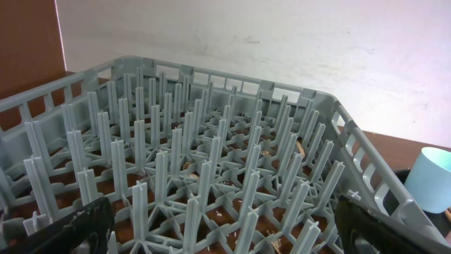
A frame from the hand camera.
1. How far left/right must the TCP travel to sit in line with the small light blue cup?
30.6cm to the right.
